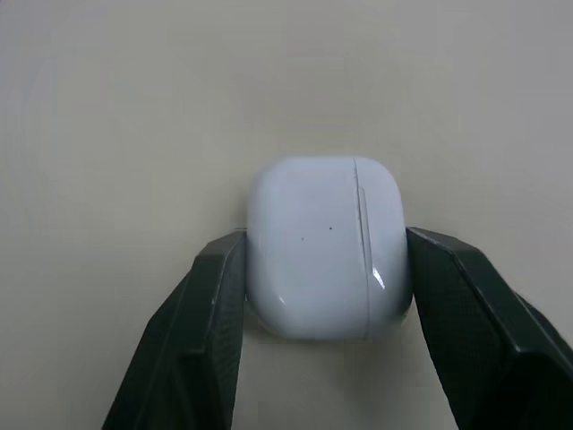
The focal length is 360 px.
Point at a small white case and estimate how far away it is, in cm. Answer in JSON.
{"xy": [326, 246], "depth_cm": 8.8}
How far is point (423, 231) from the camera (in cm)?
9.0
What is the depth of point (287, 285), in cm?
8.5
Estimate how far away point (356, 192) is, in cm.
9.6
